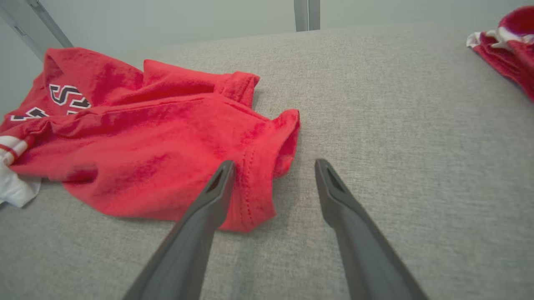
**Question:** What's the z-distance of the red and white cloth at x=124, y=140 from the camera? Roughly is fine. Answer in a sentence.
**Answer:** I'd estimate 0.17 metres.

